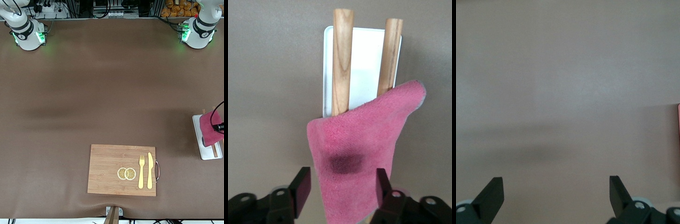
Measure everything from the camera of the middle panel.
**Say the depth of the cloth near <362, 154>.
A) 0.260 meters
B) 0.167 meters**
B

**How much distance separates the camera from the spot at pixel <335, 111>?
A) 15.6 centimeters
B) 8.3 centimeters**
A

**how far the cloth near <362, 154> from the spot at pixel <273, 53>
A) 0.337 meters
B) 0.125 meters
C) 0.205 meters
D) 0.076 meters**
C

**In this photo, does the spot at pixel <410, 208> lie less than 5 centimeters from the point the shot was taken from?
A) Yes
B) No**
B

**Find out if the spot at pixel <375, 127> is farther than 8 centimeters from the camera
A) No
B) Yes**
B

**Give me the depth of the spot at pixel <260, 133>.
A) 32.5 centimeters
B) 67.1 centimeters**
A

